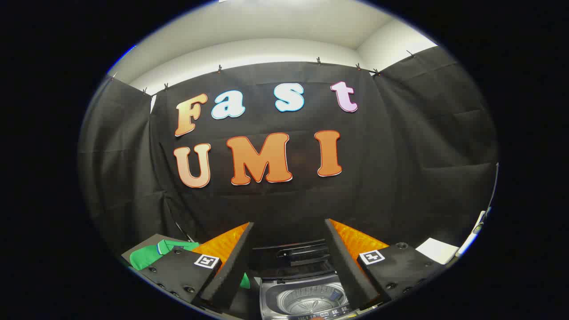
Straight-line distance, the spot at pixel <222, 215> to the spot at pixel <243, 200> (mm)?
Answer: Approx. 212 mm
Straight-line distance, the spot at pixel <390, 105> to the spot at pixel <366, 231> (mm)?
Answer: Approx. 1249 mm
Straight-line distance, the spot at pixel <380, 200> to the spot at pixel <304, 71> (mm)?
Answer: Approx. 1307 mm
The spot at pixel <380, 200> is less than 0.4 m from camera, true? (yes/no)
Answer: No
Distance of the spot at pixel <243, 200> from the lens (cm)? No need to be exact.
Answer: Approx. 83 cm
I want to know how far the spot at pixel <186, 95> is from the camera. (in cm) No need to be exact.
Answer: Approx. 80 cm
